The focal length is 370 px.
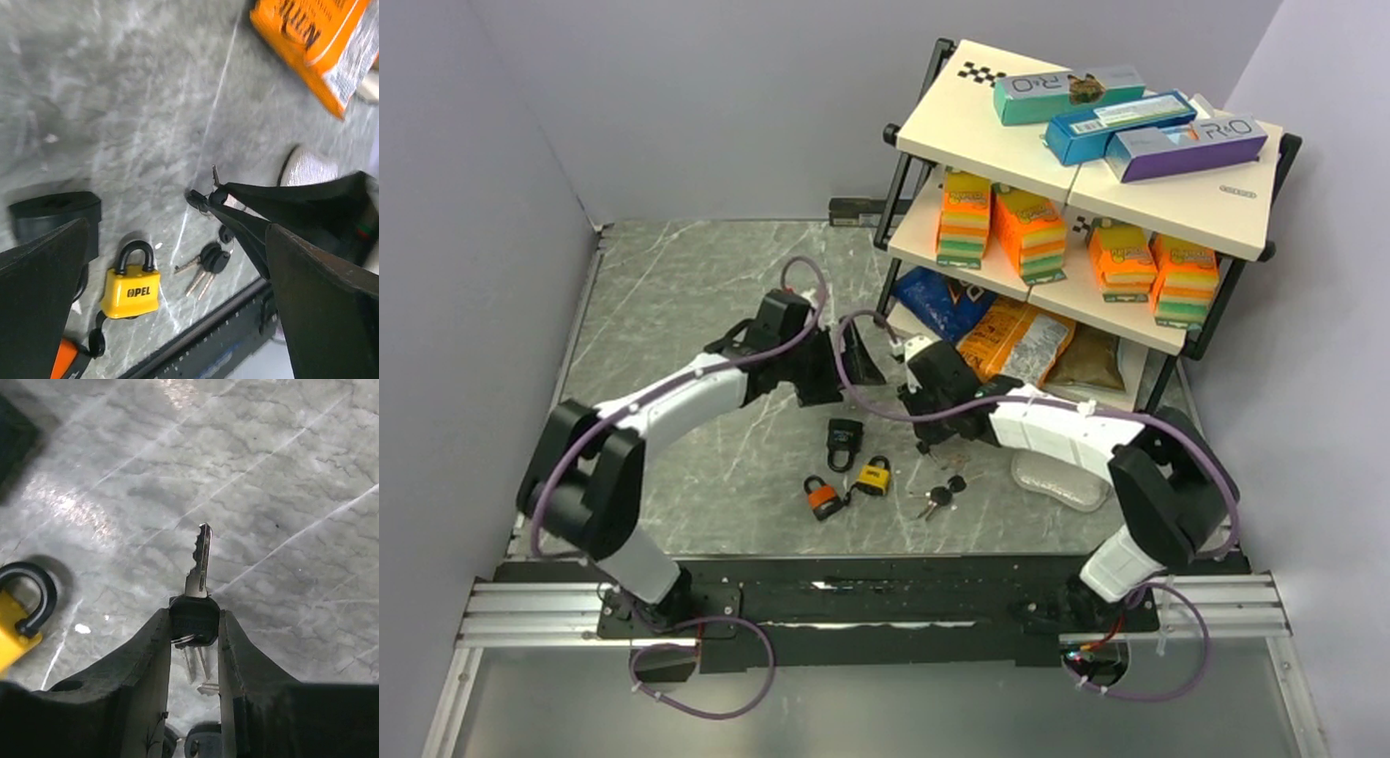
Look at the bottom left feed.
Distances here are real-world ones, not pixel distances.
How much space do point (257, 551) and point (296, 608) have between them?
37 mm

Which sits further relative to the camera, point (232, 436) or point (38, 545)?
point (38, 545)

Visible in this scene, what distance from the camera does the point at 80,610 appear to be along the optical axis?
0.642 feet

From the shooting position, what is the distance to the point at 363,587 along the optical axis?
0.18 m

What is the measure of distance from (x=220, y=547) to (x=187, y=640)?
52mm

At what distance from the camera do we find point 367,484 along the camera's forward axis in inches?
6.60

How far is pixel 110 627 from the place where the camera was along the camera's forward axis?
0.20m

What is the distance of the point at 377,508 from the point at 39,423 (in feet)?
0.53

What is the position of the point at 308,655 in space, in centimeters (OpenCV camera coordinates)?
(6.4, 4.6, 19.3)

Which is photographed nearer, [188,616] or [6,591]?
[188,616]

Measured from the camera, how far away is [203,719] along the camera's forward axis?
20.8 cm

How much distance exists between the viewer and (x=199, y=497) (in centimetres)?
17.5

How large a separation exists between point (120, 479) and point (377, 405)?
120mm

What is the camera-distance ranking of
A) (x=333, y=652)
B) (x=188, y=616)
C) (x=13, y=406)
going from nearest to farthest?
1. (x=188, y=616)
2. (x=13, y=406)
3. (x=333, y=652)

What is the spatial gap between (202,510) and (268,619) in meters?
0.07

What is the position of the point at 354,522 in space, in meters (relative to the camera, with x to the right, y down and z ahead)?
(0.079, -0.022, 0.173)

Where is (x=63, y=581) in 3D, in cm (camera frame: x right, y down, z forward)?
(-6.4, 0.7, 19.2)

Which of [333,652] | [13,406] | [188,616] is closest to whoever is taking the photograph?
[188,616]

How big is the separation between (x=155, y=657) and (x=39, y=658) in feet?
0.41

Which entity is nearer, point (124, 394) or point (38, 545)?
point (124, 394)

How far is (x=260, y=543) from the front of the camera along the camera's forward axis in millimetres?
179

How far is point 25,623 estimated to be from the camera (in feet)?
0.59

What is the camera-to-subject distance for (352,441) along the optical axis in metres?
0.16
